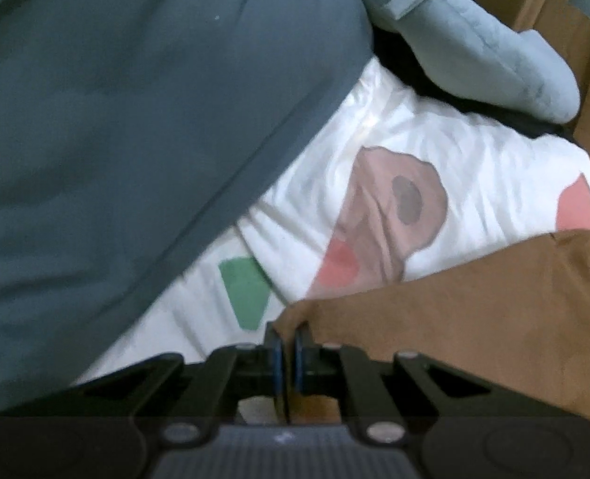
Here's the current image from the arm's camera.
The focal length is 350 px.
Operator: Along the viewing direction, how far away is pixel (136,319)? In inches, please.
Robot: 8.4 inches
Operator: Which is nearer in depth, pixel (527,217) or pixel (466,333)?
Robot: pixel (466,333)
Operator: If you stretched a string from pixel (279,269) straight to pixel (527,217), how long would it be? In inches, please.
Robot: 7.1 inches
Operator: Does pixel (202,75) lie farther from the camera than pixel (373,45)?
Robot: no
Operator: Checking: how far is pixel (279,269) from my camera right now? In inches, please.
Robot: 9.1 inches
